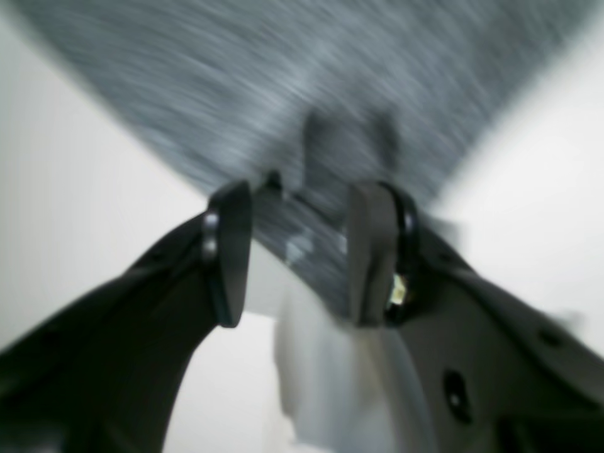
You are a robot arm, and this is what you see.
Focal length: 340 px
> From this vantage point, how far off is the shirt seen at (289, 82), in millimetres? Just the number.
158
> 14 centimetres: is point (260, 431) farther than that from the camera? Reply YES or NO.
YES
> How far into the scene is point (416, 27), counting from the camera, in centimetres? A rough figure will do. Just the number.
13
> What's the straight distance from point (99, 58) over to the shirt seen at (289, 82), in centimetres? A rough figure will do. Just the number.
13
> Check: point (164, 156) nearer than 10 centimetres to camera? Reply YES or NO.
NO
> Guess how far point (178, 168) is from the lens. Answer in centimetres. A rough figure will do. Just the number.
19
